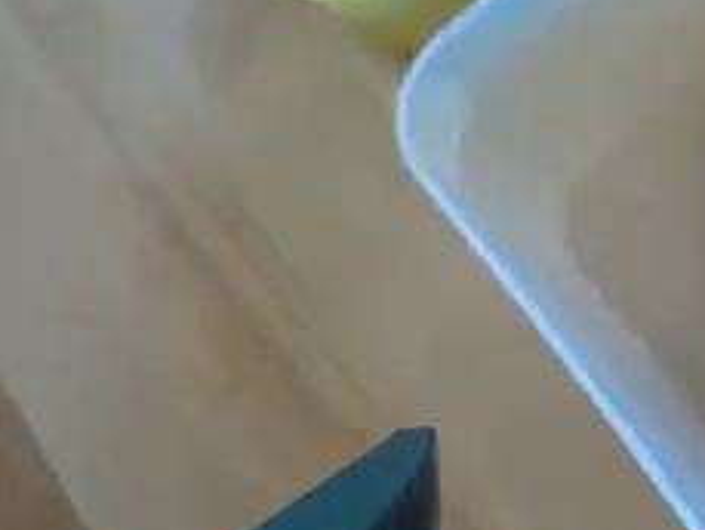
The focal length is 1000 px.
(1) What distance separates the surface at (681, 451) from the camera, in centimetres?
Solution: 21.7
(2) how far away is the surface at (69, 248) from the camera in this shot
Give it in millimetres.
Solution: 314
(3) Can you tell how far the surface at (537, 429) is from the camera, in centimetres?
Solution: 23.4
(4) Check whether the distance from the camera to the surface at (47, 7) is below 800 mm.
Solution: Yes
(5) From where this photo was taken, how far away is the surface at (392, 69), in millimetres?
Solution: 279
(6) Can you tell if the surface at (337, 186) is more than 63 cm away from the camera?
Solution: No
